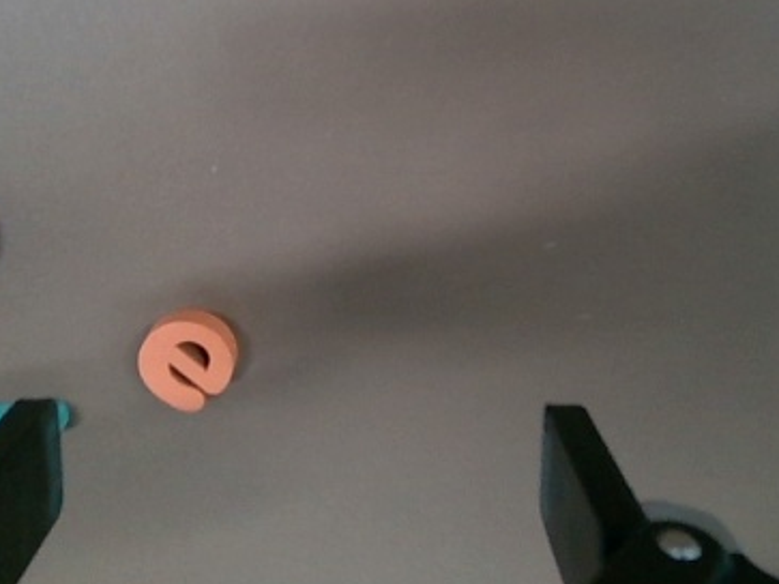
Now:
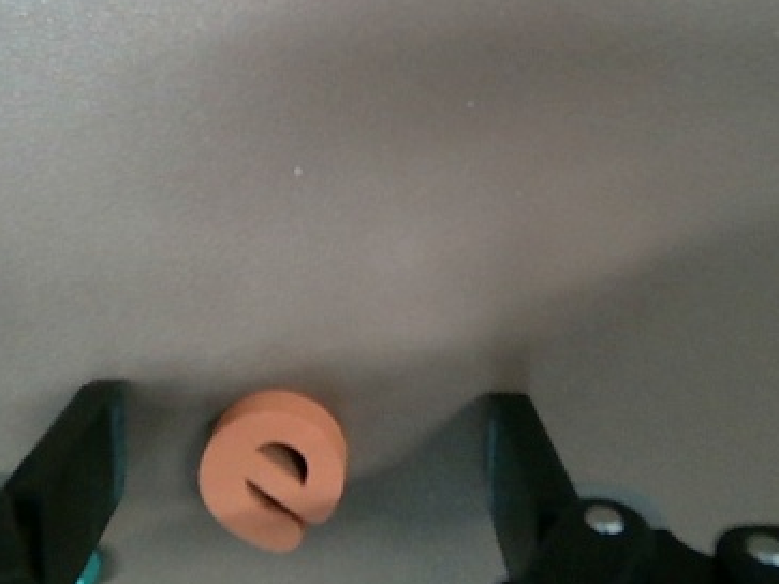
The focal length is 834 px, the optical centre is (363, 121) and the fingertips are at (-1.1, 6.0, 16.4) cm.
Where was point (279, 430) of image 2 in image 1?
[191, 334]
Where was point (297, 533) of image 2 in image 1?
[201, 400]
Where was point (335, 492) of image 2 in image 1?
[227, 375]
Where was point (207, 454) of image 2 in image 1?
[144, 346]
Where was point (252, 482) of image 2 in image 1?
[172, 365]
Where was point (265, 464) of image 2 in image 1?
[181, 355]
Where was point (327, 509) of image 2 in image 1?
[221, 385]
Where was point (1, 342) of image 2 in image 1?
[12, 265]
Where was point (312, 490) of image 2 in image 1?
[212, 373]
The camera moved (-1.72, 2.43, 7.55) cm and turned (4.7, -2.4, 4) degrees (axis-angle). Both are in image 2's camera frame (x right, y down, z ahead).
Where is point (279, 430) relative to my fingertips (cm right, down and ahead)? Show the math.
Same point in image 1: (191, 334)
Lens distortion: small
Corrected for the turn = (191, 334) rotated by (-4.7, 2.4, -4) degrees = (241, 417)
Parallax in x = 241 - 279 = -38 px
Pixels from centre = 241 - 363 = -122 px
Depth = (focal length · move right - pixels from centre · move ahead) / parallax = (834 · (-1.72) - (-122) · 7.55) / (-38) = (-1434.48 - (-921.1)) / (-38) = -513.38 / (-38) = 13.5 cm
Right of the camera = (x - centre x) · depth / focal length = (279 - 363) · 13.5 / 834 = -1.4 cm
Down from the camera = (y - centre y) · depth / focal length = (430 - 121) · 13.5 / 834 = 5.0 cm
Offset = (right, down, depth) - fingertips = (-1.4, 5.0, 13.5) - (-1.1, 6.0, 16.4) = (-0.3, -1.0, -2.9) cm
Between the fingers? maybe
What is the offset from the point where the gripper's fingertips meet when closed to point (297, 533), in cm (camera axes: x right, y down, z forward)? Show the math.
Same point in image 1: (201, 400)
Lens distortion: small
Corrected for the turn = (201, 400) rotated by (-4.7, 2.4, -4) degrees = (255, 486)
Parallax in y = 486 - 533 = -47 px
Pixels from centre = 486 - 121 = 365 px
Depth = (focal length · move down - pixels from centre · move ahead) / parallax = (834 · 2.43 - 365 · 7.55) / (-47) = (2026.62 - 2755.75) / (-47) = -729.13 / (-47) = 15.5 cm
Right of the camera = (x - centre x) · depth / focal length = (297 - 363) · 15.5 / 834 = -1.2 cm
Down from the camera = (y - centre y) · depth / focal length = (533 - 121) · 15.5 / 834 = 7.7 cm
Offset = (right, down, depth) - fingertips = (-1.2, 7.7, 15.5) - (-1.1, 6.0, 16.4) = (-0.1, 1.7, -0.9) cm
Between the fingers? maybe
